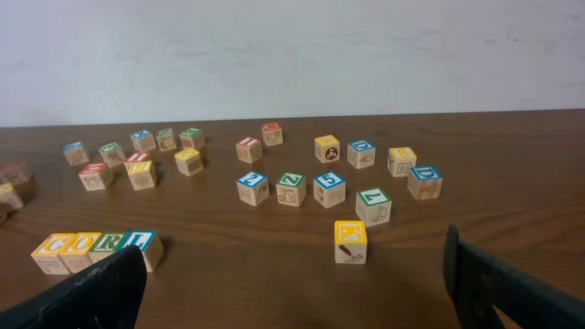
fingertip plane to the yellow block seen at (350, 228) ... 16.7 centimetres
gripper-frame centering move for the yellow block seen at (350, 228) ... 5.9 centimetres to the right, 10.8 centimetres down
